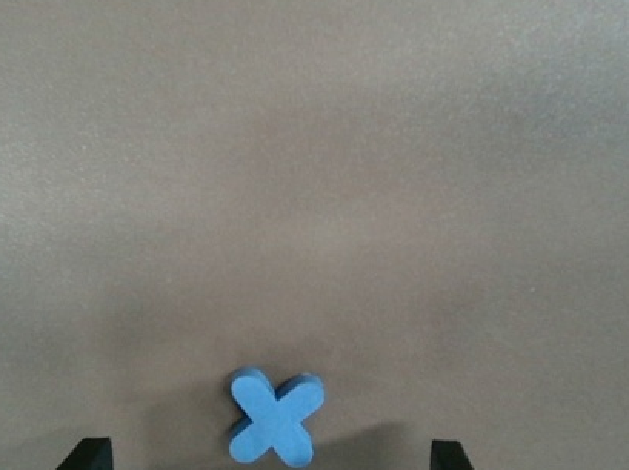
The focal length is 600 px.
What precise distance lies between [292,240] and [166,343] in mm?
44

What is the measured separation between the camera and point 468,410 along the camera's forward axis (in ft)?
0.541

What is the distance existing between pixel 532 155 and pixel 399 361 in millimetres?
65

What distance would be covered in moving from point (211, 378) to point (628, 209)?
0.121 m

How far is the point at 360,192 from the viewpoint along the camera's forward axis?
0.156 m

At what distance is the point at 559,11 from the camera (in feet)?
0.504

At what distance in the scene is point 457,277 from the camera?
0.160 meters

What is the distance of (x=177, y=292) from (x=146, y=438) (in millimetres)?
42

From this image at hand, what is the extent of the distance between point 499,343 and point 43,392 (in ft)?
0.408

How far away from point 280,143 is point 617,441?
0.416 feet

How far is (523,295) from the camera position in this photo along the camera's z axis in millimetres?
162

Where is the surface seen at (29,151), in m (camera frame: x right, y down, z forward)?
(-0.072, -0.021, 0.151)

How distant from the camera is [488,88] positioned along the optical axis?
0.508ft

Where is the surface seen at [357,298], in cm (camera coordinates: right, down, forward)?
(1.1, 1.7, 16.0)

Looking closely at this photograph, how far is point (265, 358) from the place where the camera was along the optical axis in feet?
0.526

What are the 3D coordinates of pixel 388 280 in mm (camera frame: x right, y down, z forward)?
(20, 12, 159)

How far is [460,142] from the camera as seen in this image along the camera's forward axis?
156 mm

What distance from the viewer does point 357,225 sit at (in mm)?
157
